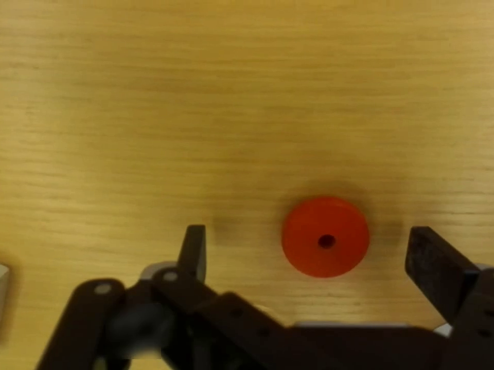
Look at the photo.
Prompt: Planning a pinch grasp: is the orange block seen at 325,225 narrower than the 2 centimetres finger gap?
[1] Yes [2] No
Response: 2

